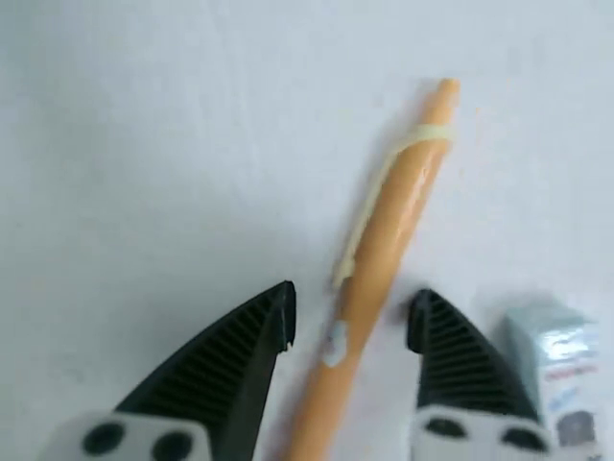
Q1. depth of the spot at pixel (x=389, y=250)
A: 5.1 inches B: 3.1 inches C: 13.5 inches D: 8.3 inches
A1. A

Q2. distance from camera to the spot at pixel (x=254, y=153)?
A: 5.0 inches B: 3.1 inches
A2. A

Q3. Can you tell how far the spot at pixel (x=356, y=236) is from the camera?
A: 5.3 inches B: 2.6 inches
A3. A

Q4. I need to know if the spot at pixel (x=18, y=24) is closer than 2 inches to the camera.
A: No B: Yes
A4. A

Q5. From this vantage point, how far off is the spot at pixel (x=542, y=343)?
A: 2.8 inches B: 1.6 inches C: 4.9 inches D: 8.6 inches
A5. C

